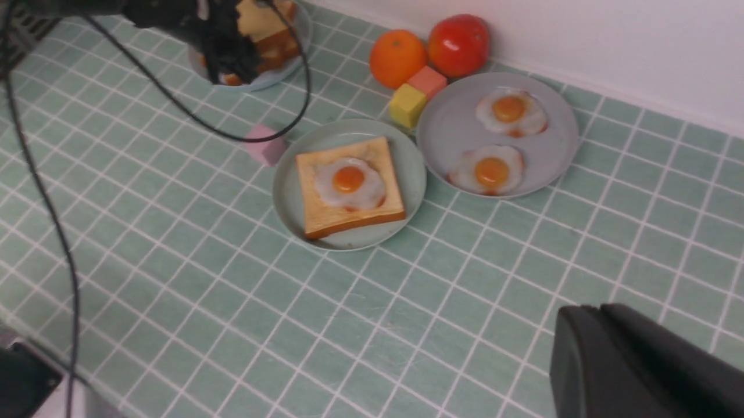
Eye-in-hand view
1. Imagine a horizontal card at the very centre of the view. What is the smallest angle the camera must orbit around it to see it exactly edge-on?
58°.
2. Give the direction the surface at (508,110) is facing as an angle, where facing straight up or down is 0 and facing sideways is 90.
2°.
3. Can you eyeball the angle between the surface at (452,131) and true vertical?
89°.
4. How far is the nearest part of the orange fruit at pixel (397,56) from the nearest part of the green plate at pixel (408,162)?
5.4 cm.
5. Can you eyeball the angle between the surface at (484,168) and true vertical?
85°.
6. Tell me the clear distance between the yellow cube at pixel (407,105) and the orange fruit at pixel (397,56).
1.5 cm.
